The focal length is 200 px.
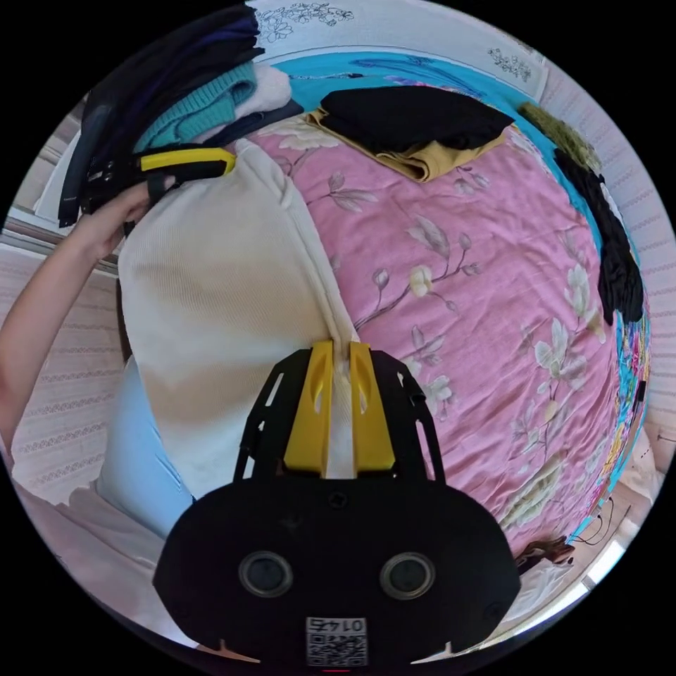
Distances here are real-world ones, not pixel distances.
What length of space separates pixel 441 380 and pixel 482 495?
0.278 m

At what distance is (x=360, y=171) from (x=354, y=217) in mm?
113

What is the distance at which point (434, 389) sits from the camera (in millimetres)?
244

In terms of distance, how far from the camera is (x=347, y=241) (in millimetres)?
244

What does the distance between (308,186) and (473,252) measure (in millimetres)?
273

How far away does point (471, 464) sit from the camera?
0.827 feet

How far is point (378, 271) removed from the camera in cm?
24.1

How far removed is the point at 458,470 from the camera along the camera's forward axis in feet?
0.828

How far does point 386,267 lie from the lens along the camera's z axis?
0.241 m

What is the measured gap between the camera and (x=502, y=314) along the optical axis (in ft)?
0.791

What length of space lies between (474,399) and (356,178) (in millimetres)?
395

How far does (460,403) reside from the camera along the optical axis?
24.7 centimetres

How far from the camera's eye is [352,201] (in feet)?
0.819

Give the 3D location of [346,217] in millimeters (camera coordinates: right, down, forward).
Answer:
(10, -180, 246)

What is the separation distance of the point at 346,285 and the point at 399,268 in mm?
74

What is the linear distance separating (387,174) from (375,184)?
3.7 cm

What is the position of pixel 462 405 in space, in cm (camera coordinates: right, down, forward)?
(18.0, 8.9, 24.7)

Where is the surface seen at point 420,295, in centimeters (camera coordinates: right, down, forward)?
(10.7, -6.5, 24.1)
